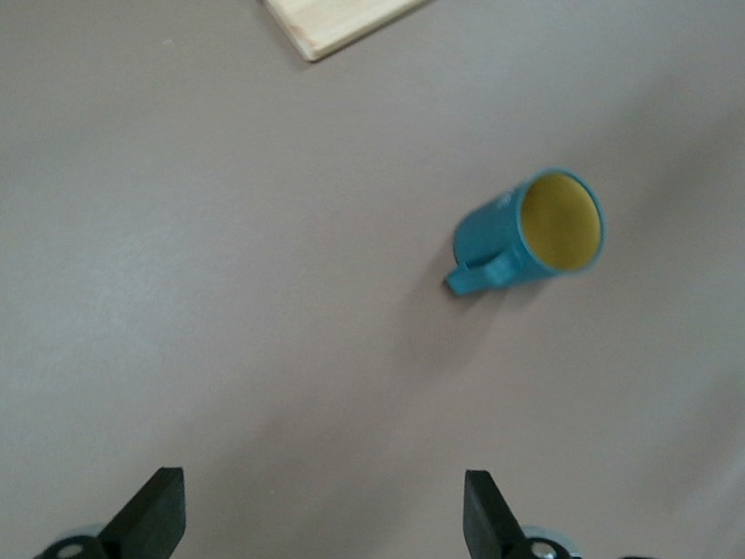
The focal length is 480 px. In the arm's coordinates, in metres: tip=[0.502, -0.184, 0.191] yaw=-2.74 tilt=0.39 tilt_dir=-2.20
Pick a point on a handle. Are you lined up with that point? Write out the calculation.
Handle: at (468, 279)
Going straight down, the gripper lands at: (255, 414)
Offset right in the image ≈ 0.160 m
Offset up in the image ≈ 0.100 m
Image right, in the arm's axes = (cos(yaw), sin(yaw)) = (cos(-2.74), sin(-2.74)) = (-0.920, -0.391)
Image up, in the arm's axes = (-sin(yaw), cos(yaw)) = (0.391, -0.920)
Move = offset right · image right + offset up · image up = 0.160 · (-0.920, -0.391) + 0.100 · (0.391, -0.920) = (-0.108, -0.155) m
Goal = tip + move = (0.502, -0.184) + (-0.108, -0.155) = (0.394, -0.339) m
Distance to move = √((-0.108)² + (-0.155)²) = 0.189 m
Lined up (within 0.02 m)? 0.189 ≥ 0.02, so no
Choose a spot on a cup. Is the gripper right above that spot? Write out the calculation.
Cup: at (541, 230)
Going straight down, the gripper lands at: (255, 414)
Offset right in the image ≈ 0.228 m
Offset up in the image ≈ 0.141 m
Image right, in the arm's axes = (cos(yaw), sin(yaw)) = (cos(-2.74), sin(-2.74)) = (-0.920, -0.391)
Image up, in the arm's axes = (-sin(yaw), cos(yaw)) = (0.391, -0.920)
Move = offset right · image right + offset up · image up = 0.228 · (-0.920, -0.391) + 0.141 · (0.391, -0.920) = (-0.155, -0.219) m
Goal = tip + move = (0.502, -0.184) + (-0.155, -0.219) = (0.347, -0.403) m
Distance to move = √((-0.155)² + (-0.219)²) = 0.268 m
Lined up (within 0.02 m)? 0.268 ≥ 0.02, so no
